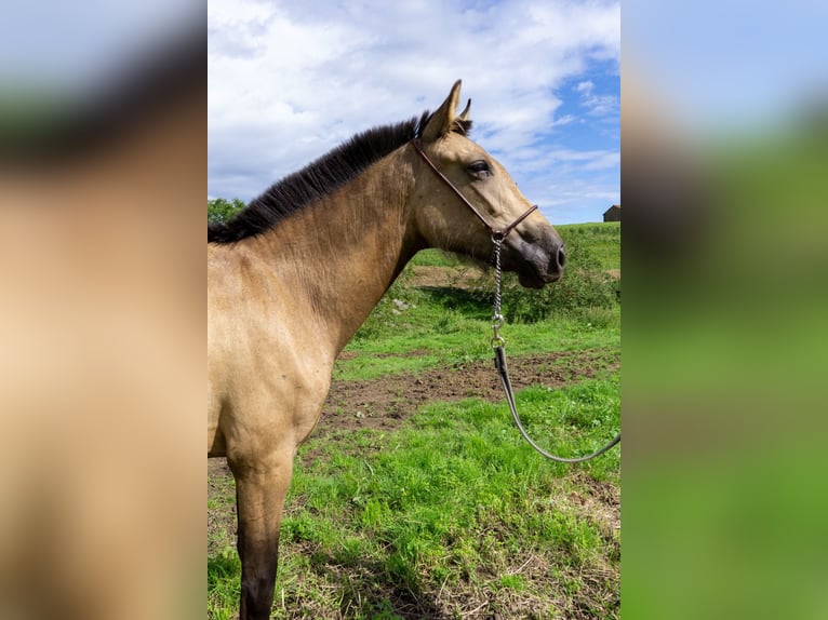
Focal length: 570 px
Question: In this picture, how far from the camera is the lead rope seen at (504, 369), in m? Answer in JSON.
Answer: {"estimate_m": 1.68}

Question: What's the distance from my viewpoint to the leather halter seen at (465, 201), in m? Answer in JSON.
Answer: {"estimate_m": 1.84}

